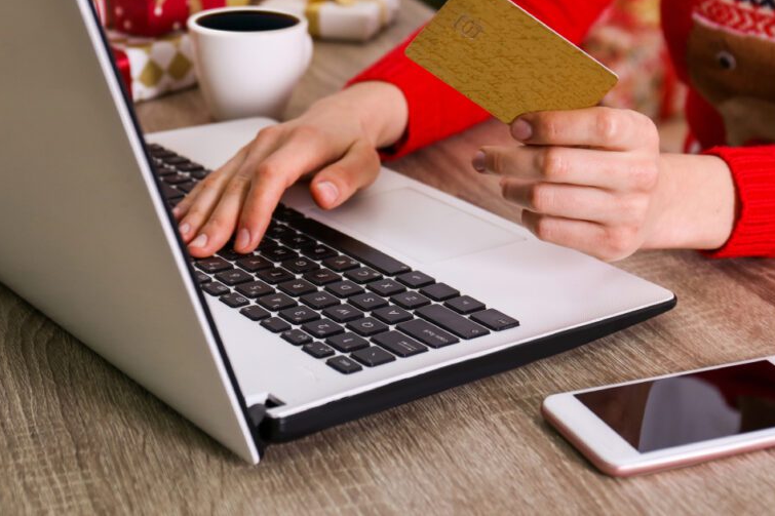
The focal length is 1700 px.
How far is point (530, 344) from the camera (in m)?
0.84
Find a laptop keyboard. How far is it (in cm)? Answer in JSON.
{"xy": [331, 289], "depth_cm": 87.1}
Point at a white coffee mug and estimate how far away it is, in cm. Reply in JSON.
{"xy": [249, 60], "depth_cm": 112.1}
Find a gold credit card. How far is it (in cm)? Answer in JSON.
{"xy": [506, 56], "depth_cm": 86.0}
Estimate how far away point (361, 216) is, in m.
0.97
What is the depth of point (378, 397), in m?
0.80
